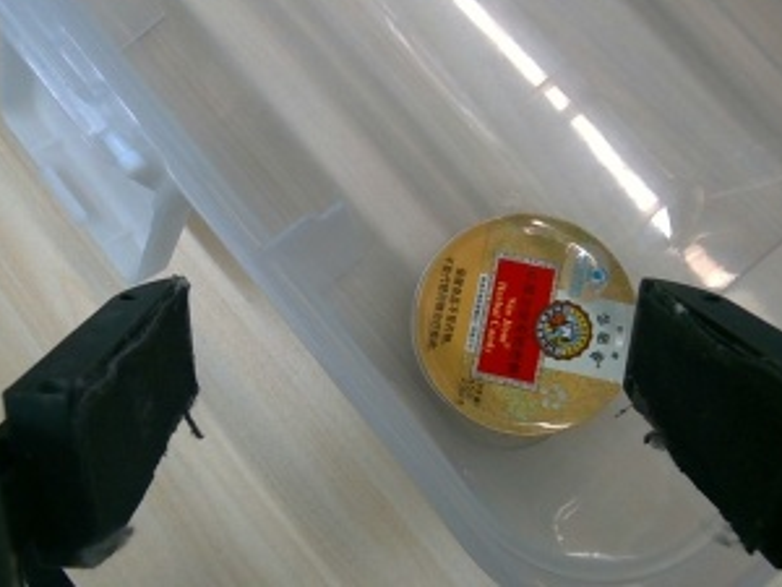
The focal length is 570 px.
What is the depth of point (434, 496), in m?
0.197
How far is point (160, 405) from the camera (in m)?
0.085
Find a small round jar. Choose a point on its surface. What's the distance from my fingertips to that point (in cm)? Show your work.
Where the fingertips would meet: pixel (406, 306), depth ≈ 11.2 cm
Small round jar: pixel (525, 322), depth ≈ 17.5 cm
Ahead = object depth − fingertip depth = 17.5 − 11.2 = 6.3 cm
Right of the fingertips ≈ 4.2 cm
Down from the fingertips ≈ 0.8 cm
Total distance = √(ahead² + right² + down²) = √(6.3² + 4.2² + 0.8²) = 7.6 cm
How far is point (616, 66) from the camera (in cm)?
20.8
